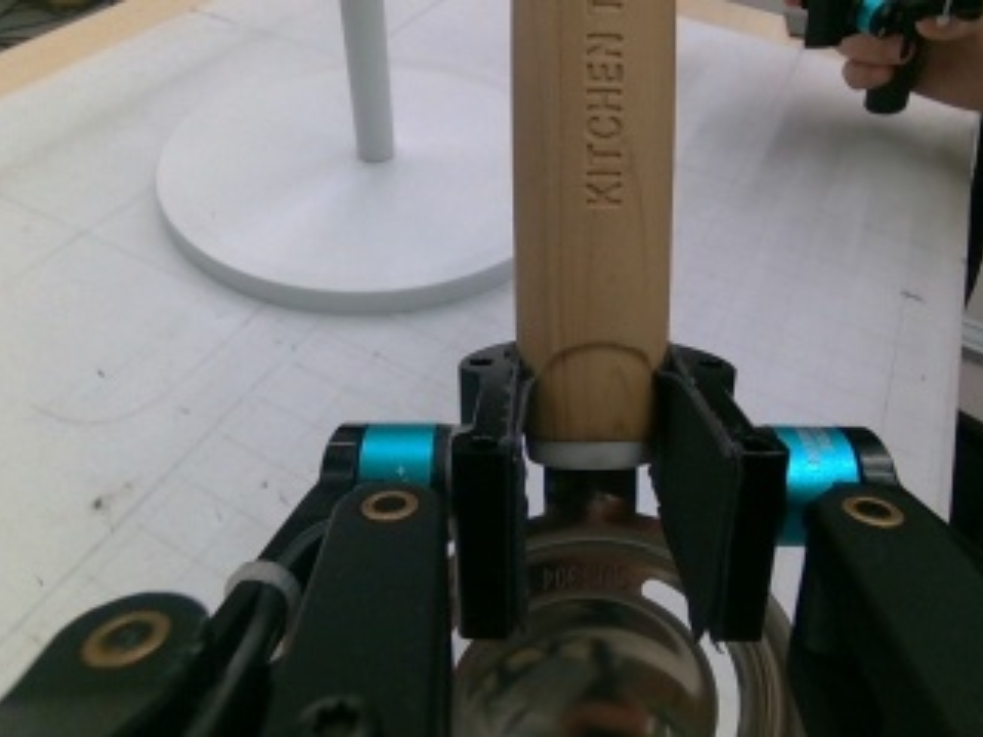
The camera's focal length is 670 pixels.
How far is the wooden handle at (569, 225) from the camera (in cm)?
9.8
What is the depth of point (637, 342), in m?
0.099
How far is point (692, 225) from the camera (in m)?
0.341
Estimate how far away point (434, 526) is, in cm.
6.7
